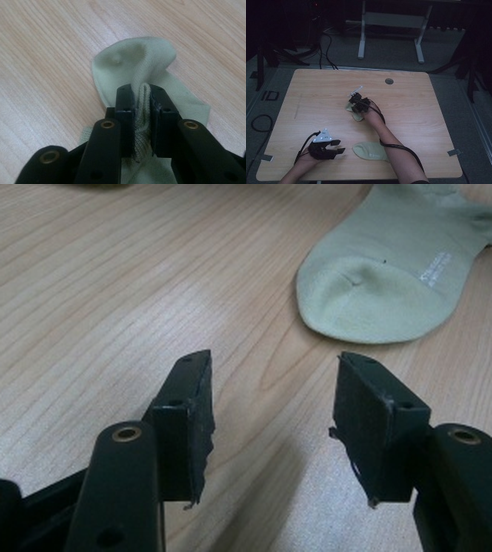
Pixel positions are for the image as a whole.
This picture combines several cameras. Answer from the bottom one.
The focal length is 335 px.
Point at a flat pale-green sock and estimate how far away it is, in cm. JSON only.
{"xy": [399, 276], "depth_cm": 16.0}
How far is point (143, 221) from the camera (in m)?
0.17
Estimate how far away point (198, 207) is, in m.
0.18
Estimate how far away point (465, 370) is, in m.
0.15
